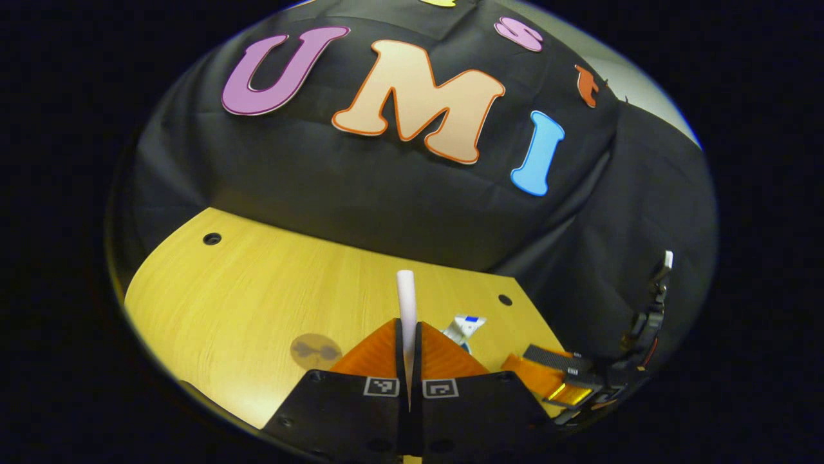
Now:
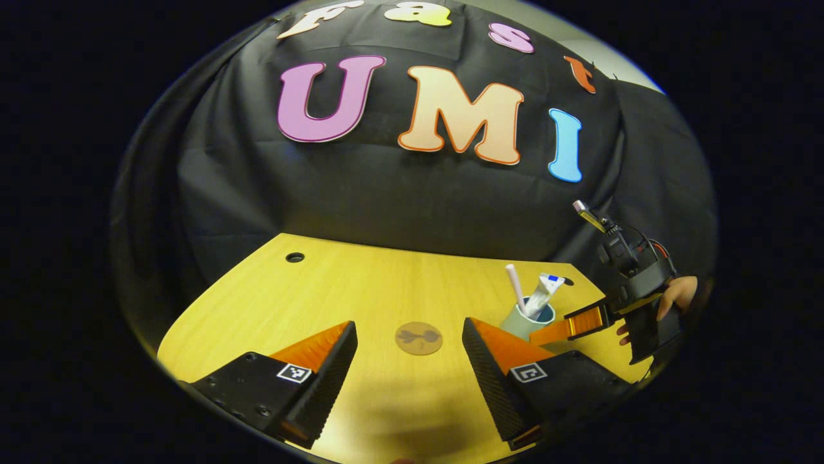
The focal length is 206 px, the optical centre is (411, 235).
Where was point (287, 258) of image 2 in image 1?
[205, 238]
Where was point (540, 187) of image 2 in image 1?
[495, 194]
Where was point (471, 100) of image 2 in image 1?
[437, 84]
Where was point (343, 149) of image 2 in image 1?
[276, 125]
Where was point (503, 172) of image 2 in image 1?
[455, 171]
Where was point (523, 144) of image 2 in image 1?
[488, 143]
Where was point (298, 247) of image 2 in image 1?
[219, 226]
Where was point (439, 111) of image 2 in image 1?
[392, 90]
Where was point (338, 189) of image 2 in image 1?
[264, 168]
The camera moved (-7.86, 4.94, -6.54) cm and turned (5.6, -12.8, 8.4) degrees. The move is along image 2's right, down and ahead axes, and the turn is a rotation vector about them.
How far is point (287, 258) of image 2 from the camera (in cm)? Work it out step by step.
Match in image 1: (205, 238)
Lens distortion: too large to triangulate
Estimated depth ≈ 48.2 cm
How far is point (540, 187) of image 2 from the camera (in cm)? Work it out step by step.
Match in image 1: (495, 194)
Lens distortion: too large to triangulate
Estimated depth ≈ 53.3 cm
